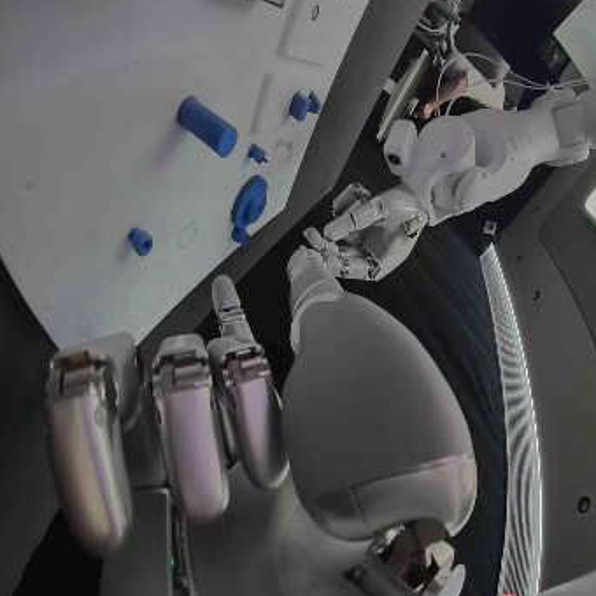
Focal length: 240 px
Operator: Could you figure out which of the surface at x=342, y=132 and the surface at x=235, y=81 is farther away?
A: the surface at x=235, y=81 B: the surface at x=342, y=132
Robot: B: the surface at x=342, y=132
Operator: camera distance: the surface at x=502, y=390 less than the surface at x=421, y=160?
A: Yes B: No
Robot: B: No
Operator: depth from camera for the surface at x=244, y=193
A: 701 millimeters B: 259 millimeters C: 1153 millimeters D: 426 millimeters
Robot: B: 259 millimeters
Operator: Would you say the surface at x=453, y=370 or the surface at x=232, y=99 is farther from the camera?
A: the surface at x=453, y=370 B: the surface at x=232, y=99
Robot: A: the surface at x=453, y=370
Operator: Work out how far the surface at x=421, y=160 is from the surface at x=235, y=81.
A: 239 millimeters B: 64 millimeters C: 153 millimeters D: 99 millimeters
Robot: A: 239 millimeters
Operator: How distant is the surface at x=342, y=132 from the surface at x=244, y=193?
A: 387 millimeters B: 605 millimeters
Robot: A: 387 millimeters
